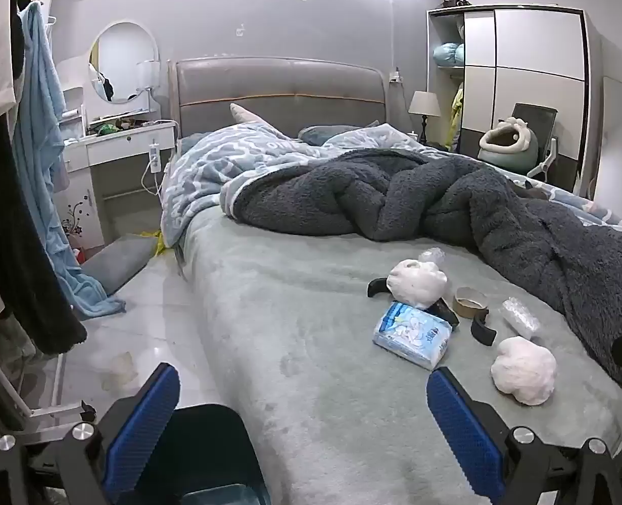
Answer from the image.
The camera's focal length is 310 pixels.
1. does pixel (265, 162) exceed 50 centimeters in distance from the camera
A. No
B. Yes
B.
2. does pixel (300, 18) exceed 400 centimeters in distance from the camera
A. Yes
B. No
B.
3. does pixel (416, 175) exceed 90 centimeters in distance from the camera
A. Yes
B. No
B.
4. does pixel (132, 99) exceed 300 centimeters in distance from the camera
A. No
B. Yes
A.
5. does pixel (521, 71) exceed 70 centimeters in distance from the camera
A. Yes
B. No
A.
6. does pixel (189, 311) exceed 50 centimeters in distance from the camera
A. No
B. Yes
B.
